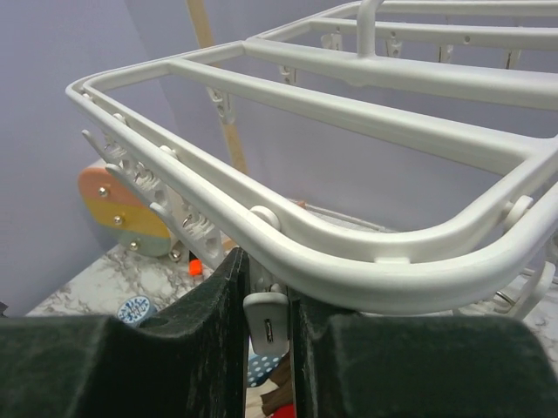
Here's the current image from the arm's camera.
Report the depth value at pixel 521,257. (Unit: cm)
Roughly 9.0 cm.

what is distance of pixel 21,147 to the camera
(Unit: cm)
Roughly 71.0 cm.

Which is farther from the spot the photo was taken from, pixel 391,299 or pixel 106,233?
Pixel 106,233.

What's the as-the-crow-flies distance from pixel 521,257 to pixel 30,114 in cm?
Roughly 88.3 cm.

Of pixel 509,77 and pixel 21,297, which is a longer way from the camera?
Pixel 21,297.

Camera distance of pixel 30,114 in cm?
Roughly 70.9 cm.

